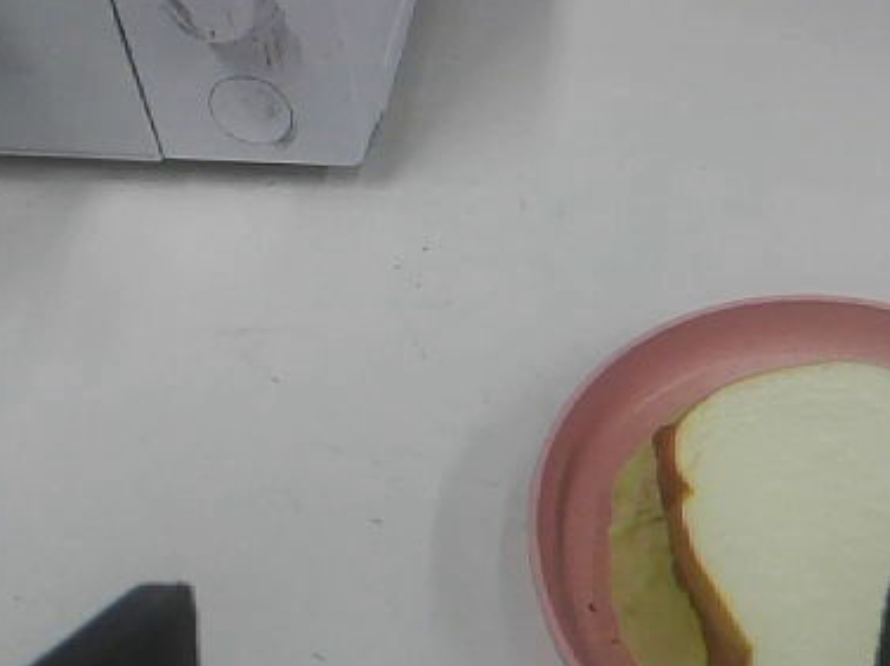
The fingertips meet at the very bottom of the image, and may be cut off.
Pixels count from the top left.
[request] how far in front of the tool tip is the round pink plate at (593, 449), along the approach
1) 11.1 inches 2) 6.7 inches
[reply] 1
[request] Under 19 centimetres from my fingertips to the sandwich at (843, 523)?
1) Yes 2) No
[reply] 2
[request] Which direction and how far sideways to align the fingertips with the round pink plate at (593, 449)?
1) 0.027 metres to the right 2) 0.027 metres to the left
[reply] 1
